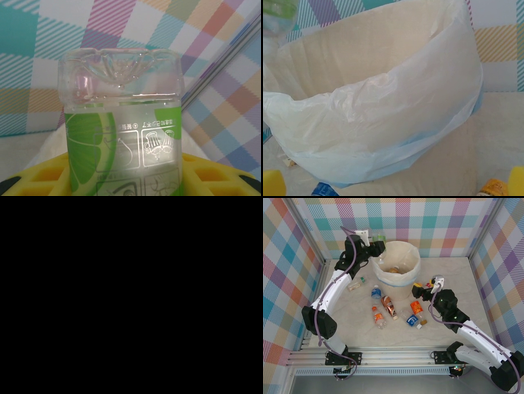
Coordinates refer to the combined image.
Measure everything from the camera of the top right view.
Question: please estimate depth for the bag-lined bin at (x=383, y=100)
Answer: 15.8 cm

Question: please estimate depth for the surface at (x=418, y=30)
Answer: 35.9 cm

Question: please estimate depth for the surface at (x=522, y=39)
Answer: 48.8 cm

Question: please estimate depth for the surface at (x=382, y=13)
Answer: 37.2 cm

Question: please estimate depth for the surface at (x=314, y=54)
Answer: 36.2 cm

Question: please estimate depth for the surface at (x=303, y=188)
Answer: 50.2 cm

